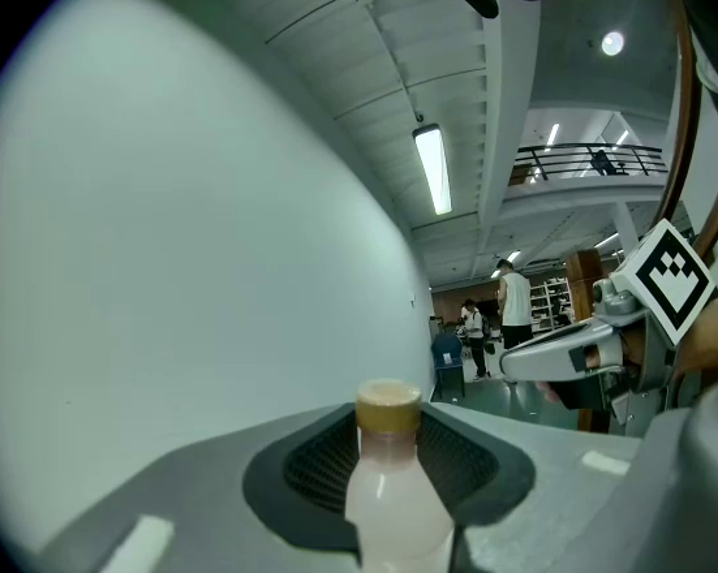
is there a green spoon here No.
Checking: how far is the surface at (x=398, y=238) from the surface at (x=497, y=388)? 2.13 meters.
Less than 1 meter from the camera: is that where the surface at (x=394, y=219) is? No.
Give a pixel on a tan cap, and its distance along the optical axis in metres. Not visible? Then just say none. (x=388, y=409), 0.08 meters
